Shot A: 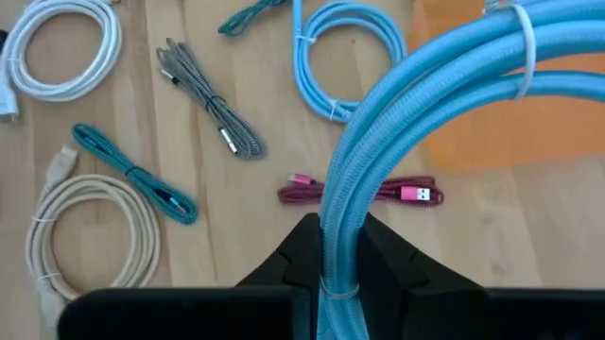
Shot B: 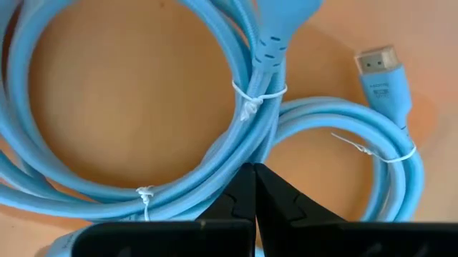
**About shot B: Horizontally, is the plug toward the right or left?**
right

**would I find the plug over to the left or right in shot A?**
left

